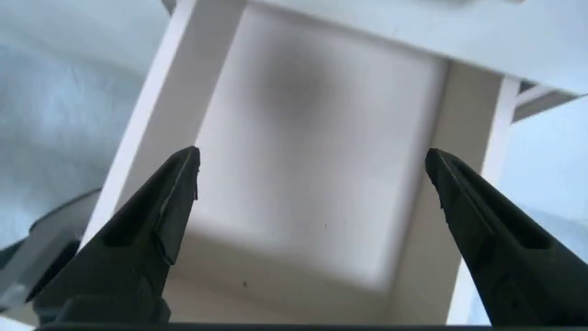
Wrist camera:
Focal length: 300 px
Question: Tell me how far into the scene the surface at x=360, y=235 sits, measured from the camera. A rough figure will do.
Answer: 42 cm

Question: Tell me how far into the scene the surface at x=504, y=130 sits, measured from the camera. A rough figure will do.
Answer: 30 cm

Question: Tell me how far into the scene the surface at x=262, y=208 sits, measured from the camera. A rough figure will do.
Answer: 42 cm

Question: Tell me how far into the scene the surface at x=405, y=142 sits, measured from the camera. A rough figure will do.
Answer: 44 cm

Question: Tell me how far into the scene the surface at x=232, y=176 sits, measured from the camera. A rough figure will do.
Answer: 42 cm

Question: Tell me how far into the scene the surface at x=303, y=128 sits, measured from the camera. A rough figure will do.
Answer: 44 cm

